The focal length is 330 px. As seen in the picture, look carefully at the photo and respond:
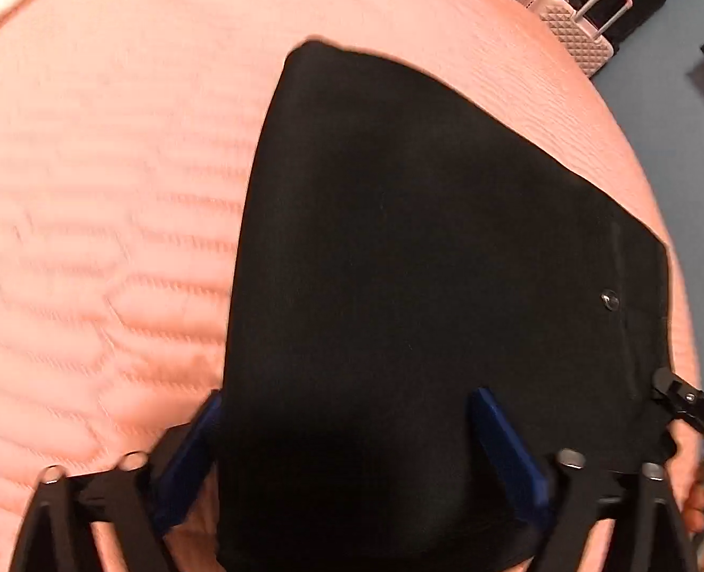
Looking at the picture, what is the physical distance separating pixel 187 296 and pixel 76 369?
0.054m

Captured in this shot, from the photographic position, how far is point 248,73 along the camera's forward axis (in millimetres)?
165

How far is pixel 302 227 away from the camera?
122 mm

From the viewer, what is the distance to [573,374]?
15.9 centimetres

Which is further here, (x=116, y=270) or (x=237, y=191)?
(x=237, y=191)

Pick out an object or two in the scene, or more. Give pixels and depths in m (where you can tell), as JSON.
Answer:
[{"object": "pink suitcase", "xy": [574, 25]}, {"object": "black pants", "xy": [406, 292], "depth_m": 0.128}, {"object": "pink quilted bed", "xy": [87, 212], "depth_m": 0.107}]

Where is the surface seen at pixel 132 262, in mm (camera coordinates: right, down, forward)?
(-85, -10, 108)

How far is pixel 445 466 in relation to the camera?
10.9 cm

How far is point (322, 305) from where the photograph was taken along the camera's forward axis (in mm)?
115

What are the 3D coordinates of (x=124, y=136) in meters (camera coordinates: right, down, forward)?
(-0.112, -0.076, 0.123)

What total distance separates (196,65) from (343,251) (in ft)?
0.514

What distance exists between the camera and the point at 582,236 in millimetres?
205

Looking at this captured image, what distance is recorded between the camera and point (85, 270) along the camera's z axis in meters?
0.100

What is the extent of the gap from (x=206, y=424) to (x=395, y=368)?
6.8 cm

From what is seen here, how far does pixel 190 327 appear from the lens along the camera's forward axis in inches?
4.33

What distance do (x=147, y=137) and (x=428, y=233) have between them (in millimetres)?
142

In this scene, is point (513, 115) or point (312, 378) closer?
point (312, 378)

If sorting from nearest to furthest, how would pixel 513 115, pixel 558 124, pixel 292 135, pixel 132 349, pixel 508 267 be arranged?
1. pixel 132 349
2. pixel 292 135
3. pixel 508 267
4. pixel 513 115
5. pixel 558 124
